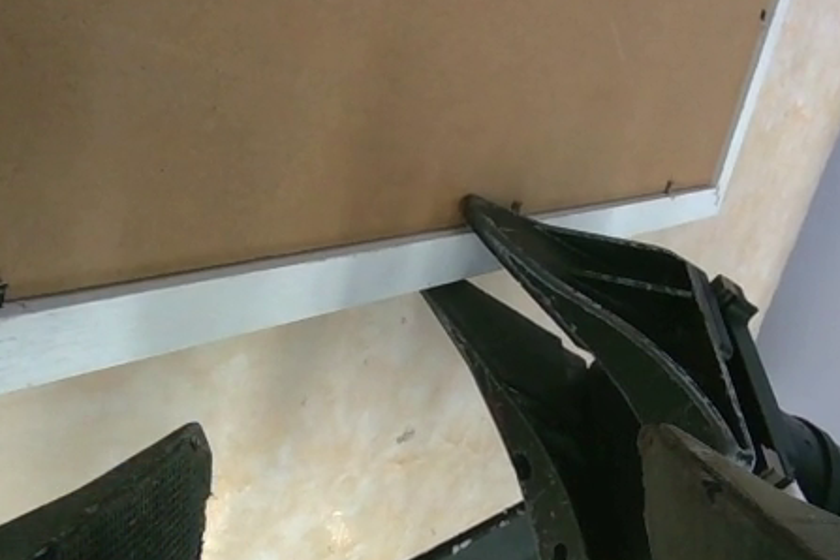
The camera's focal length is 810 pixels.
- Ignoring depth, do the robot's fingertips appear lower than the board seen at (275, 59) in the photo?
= yes
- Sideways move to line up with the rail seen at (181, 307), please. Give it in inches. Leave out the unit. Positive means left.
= 2.3
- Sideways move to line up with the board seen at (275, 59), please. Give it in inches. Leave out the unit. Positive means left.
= 1.4
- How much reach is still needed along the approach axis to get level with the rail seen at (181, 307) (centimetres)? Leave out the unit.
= 4.9
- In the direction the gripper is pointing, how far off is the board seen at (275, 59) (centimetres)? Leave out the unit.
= 9.2
